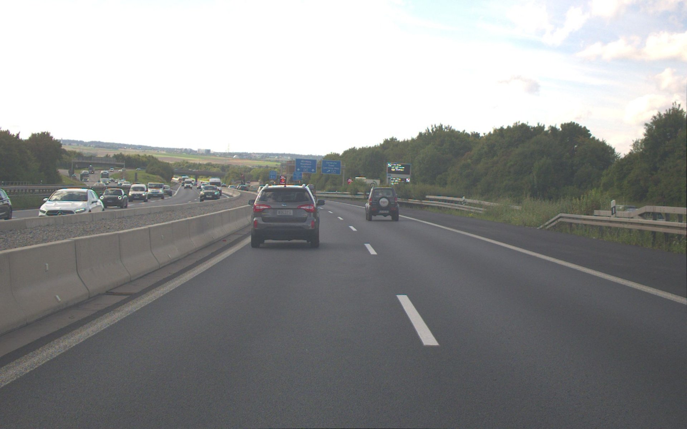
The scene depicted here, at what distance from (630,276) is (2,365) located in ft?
45.9

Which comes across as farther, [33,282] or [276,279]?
[276,279]

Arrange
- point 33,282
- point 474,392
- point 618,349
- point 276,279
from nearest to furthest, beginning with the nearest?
point 474,392 < point 618,349 < point 33,282 < point 276,279

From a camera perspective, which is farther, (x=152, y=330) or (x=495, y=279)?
(x=495, y=279)

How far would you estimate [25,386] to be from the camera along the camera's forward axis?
958 cm

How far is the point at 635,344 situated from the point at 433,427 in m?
4.86

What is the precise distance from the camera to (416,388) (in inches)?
380

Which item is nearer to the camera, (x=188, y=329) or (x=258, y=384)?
(x=258, y=384)

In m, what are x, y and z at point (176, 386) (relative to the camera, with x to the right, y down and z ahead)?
(-1.28, 1.37, 9.54)

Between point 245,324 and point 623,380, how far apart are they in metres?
5.24

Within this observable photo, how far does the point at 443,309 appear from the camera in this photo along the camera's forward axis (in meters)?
16.0

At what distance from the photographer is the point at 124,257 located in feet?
66.8

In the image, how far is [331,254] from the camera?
29250 mm

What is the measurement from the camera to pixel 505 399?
914cm

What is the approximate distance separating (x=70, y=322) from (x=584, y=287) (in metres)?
8.61

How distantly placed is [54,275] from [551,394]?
826 centimetres

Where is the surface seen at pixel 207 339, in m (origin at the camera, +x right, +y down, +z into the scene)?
(-1.38, 1.32, 12.64)

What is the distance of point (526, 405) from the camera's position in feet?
28.9

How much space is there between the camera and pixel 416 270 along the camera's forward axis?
23629mm

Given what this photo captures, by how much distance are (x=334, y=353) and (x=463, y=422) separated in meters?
3.60

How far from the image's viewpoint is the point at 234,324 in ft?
46.2

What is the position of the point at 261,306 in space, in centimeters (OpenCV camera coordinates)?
(-105, 126, 1626)

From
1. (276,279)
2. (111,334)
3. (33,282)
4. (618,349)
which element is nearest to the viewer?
(618,349)
